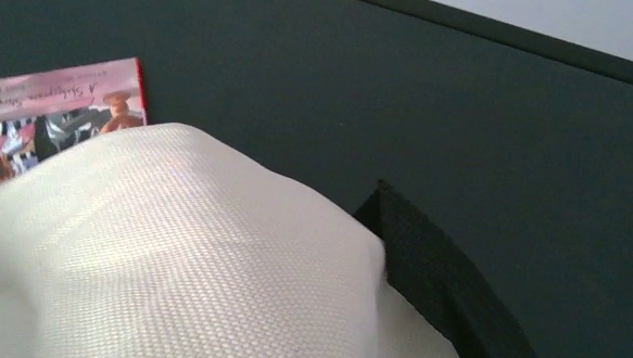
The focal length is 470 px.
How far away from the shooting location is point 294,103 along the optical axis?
34.8 centimetres

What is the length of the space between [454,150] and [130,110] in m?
0.232

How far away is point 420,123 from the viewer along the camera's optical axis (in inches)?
13.47

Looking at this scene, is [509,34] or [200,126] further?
[509,34]

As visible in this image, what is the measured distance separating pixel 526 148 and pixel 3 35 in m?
0.407

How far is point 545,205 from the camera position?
314 mm

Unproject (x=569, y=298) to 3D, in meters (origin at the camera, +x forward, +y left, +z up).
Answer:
(0.287, -0.157, -0.075)

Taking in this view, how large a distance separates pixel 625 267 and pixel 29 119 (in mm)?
414

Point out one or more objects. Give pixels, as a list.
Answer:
- black strap (452, 291)
- cream cloth (131, 334)

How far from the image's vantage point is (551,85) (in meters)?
0.357

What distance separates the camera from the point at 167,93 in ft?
1.151

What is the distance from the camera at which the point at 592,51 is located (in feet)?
1.236

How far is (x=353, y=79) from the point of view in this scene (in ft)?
1.174

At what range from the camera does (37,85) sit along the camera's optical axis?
1.130ft

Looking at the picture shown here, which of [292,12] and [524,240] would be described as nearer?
[524,240]

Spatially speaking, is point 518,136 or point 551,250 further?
point 518,136

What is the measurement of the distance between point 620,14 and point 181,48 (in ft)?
1.074

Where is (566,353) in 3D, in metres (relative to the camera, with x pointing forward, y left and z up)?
(0.273, -0.149, -0.104)
